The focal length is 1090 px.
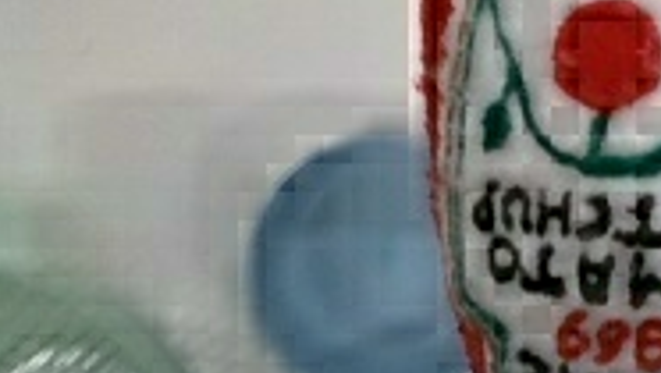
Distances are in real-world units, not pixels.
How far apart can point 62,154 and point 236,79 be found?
0.255ft

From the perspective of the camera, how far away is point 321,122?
1.483ft

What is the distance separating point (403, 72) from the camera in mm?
449

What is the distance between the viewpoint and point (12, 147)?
1.550ft

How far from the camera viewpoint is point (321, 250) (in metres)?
0.45

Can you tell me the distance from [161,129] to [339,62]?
0.08 m

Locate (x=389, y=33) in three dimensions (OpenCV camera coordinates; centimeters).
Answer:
(2.4, -6.2, 45.1)

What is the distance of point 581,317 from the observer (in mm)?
126

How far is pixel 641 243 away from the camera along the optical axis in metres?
0.12

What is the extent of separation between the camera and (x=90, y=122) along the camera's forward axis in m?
0.47

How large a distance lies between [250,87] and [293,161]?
0.115 ft

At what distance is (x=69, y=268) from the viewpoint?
46.1 cm

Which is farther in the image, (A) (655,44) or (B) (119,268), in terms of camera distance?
(B) (119,268)

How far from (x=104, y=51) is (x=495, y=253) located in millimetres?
364

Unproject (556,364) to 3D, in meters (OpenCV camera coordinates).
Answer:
(0.027, 0.021, 0.128)

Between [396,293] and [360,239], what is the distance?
0.03 meters

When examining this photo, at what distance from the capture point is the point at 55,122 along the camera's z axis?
0.47m

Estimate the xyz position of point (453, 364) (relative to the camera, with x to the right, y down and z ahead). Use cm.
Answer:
(4.9, 7.1, 43.4)

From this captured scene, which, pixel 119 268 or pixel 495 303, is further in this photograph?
pixel 119 268

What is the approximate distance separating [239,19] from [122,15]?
0.05 m

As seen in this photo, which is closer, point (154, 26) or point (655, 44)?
point (655, 44)
